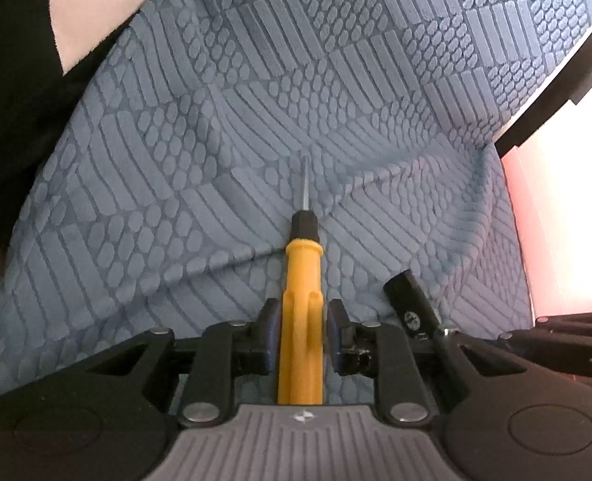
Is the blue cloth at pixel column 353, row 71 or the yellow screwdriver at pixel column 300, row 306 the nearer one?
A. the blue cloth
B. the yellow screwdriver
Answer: B.
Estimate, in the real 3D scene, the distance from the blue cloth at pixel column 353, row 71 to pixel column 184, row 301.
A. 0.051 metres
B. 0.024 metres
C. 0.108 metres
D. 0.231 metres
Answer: D.
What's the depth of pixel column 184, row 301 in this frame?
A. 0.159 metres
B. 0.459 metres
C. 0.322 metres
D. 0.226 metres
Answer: A.
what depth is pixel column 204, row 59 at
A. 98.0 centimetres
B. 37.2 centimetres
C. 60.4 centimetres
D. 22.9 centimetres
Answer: D.
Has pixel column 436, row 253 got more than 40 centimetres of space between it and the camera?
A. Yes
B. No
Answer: B.
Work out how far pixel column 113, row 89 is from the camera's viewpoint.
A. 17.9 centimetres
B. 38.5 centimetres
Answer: A.
